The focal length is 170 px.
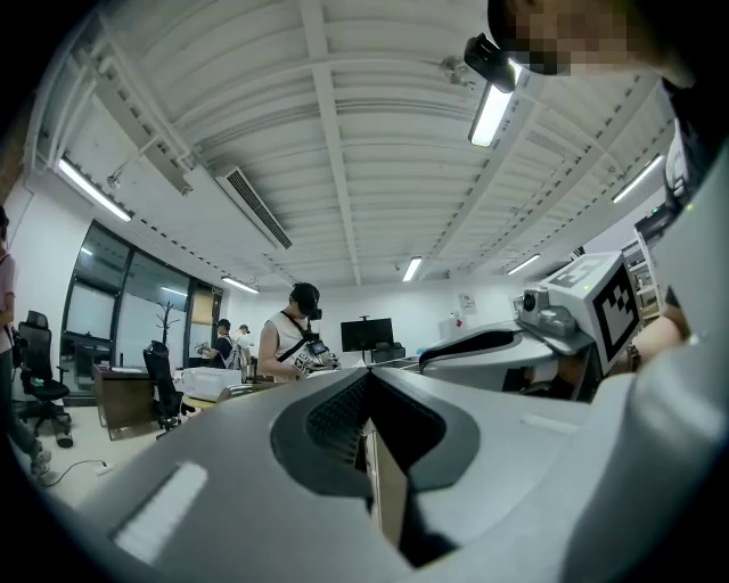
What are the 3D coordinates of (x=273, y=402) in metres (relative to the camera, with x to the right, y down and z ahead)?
(-0.041, 0.049, 0.061)

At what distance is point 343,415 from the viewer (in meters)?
0.078

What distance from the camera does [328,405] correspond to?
0.226 ft

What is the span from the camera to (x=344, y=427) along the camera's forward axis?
7.8 centimetres

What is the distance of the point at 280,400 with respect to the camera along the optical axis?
64 mm

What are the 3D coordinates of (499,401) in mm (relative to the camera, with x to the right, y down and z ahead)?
(55, 47, 55)

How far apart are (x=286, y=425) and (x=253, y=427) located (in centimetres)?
1.2

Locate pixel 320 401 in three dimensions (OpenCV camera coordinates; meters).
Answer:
(-0.021, 0.049, 0.066)

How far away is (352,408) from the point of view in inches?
3.42

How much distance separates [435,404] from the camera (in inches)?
2.45

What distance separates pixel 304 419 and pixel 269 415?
1.4 cm

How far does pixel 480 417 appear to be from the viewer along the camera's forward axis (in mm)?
49

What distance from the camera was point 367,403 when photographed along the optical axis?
10.0 centimetres

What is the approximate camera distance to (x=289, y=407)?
0.060 m
